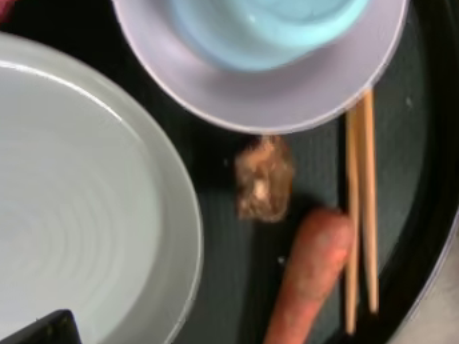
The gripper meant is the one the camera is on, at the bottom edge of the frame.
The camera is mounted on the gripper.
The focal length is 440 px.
Could you estimate how far the carrot is from the fingertips of the gripper? Tell me briefly.
Around 13.0 cm, I'd say.
fingertips—the white plate at column 32, row 215 distance? Tell me briefly.
It measures 16.3 cm.
